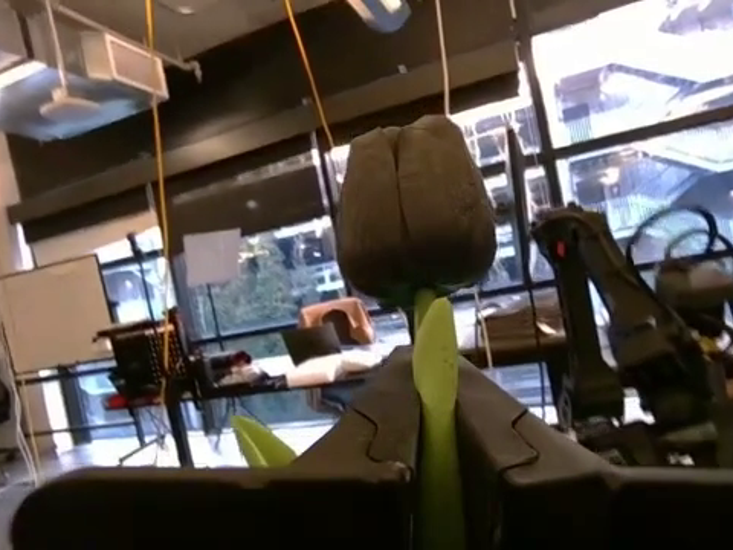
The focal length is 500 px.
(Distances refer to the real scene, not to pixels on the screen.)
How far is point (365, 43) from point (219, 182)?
4.899 feet

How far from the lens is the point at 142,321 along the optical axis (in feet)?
7.954

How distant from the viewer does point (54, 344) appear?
398.3 cm

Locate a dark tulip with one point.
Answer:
(413,207)

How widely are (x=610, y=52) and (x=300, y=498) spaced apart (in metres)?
3.686

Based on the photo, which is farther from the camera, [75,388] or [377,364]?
[75,388]

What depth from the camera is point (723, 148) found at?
9.675 feet

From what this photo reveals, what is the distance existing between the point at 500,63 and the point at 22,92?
3.163 metres

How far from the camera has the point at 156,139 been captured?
3832 mm

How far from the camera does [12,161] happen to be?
170.98 inches

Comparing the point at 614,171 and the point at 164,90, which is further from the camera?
the point at 164,90

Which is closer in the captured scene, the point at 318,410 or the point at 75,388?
the point at 318,410

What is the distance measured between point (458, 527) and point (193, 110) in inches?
160.73

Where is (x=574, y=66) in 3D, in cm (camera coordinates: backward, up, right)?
(-312.9, 134.1, 134.1)

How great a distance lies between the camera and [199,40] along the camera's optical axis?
3.532 meters

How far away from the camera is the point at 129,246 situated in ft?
13.308

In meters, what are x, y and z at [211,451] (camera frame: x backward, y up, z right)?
(-3.616, -1.289, -1.131)

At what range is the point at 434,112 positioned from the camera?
3.263 m
